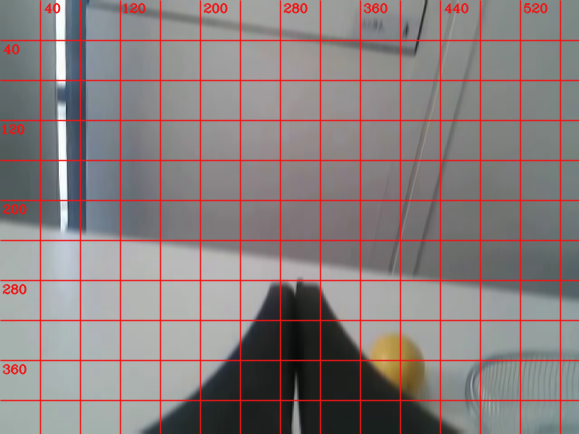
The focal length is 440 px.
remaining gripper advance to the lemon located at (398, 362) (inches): 10
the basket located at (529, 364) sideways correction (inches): 10 to the right
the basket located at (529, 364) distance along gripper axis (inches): 10
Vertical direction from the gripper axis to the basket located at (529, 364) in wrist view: down
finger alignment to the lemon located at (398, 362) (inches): 4 to the right / 9 down
